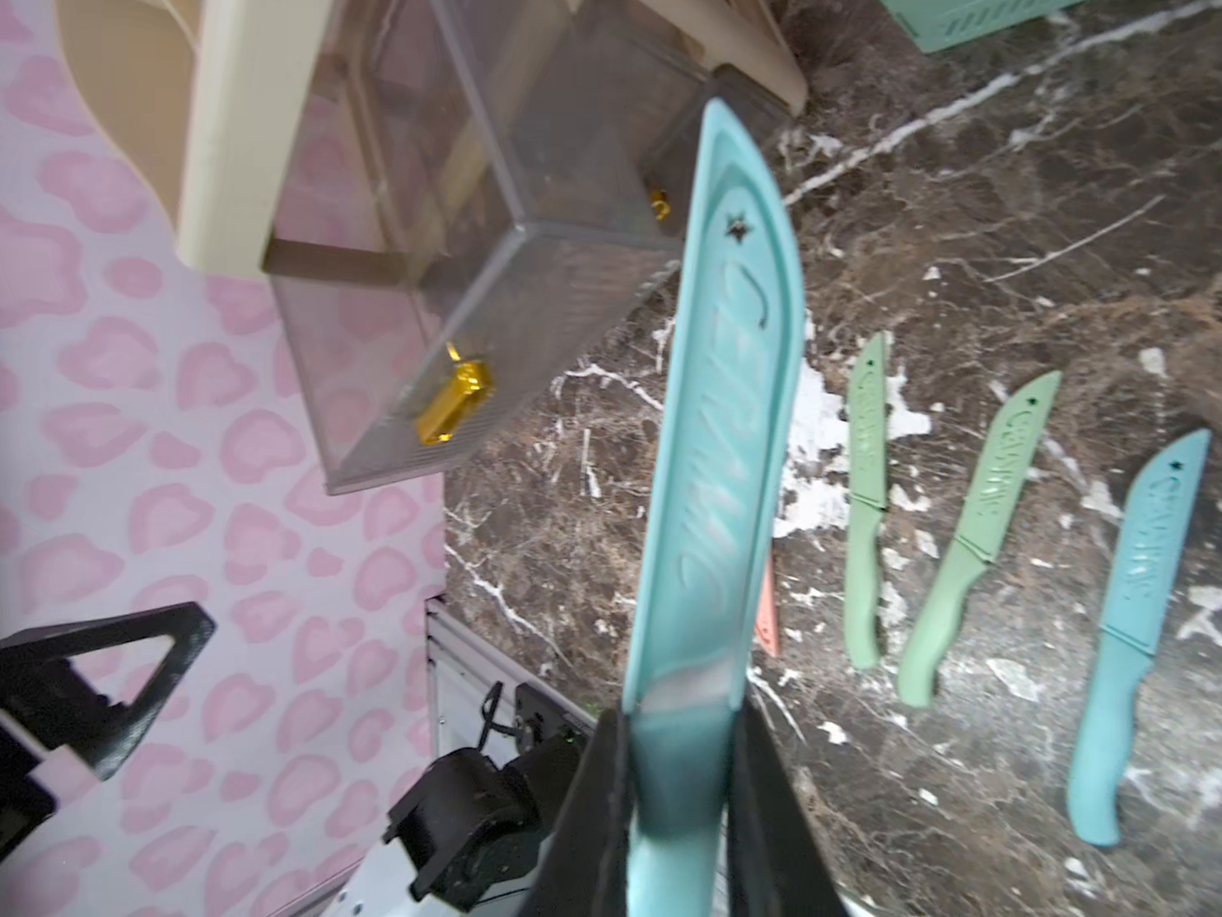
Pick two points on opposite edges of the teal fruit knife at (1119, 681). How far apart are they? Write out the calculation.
Actual size ≈ 16.6 cm
Edge pixels: (1084, 840), (1174, 442)
Size in pixels = sqrt((1174 - 1084)^2 + (840 - 442)^2) = 408 px
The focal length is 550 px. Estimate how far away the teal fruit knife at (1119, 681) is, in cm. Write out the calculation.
Depth = focal length * actual size / size in pixels = 550 * 16.6 / 408 = 22.4 cm
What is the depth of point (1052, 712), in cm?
25.5
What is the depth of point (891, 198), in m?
0.288
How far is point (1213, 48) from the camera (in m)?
0.207
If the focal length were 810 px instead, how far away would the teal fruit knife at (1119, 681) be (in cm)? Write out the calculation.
Depth = focal length * actual size / size in pixels = 810 * 16.6 / 408 = 33.0 cm
